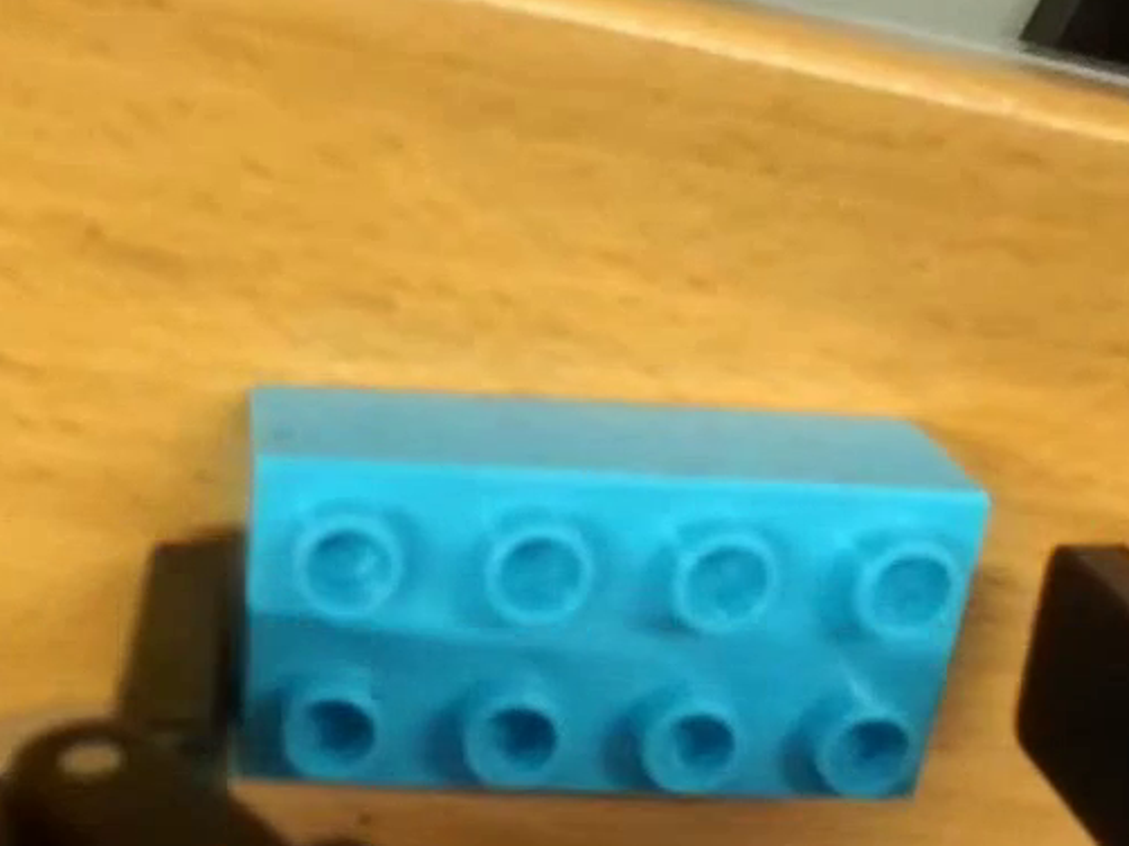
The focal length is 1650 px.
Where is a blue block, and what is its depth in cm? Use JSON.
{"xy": [617, 626], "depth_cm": 15.5}
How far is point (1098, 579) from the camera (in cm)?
14.9
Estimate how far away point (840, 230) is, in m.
0.164
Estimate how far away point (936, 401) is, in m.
0.173
